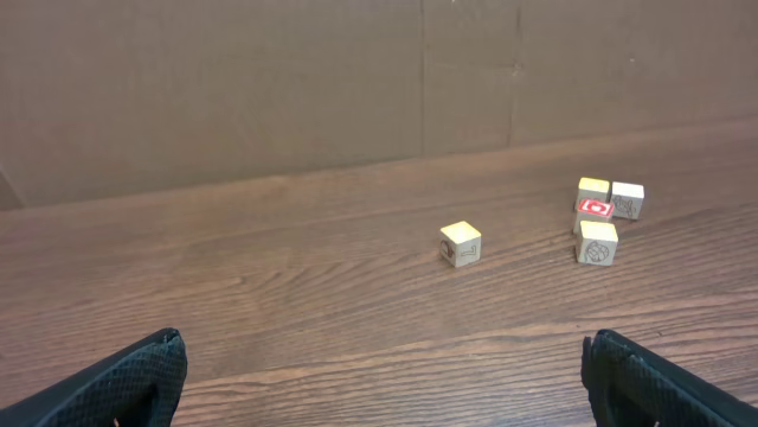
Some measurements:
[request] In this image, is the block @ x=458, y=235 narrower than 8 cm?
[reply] yep
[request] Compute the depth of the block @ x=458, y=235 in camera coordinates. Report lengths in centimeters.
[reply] about 37.7 cm
